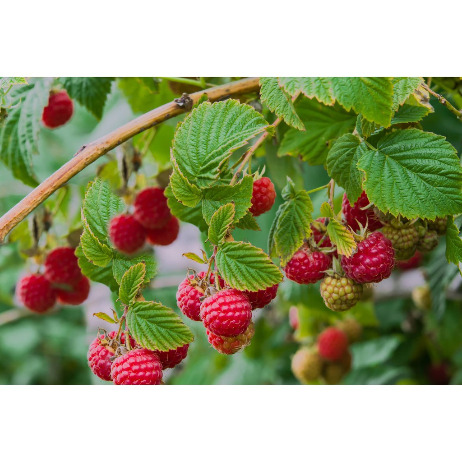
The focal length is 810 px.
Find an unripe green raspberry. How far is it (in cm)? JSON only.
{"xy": [340, 292], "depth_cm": 32.0}
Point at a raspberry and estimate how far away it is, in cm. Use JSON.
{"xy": [370, 260], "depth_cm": 31.2}
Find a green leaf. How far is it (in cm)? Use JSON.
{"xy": [214, 138], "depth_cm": 31.1}
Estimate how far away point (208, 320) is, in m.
0.293
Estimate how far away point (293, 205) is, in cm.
33.0
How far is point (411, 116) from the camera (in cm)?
32.0
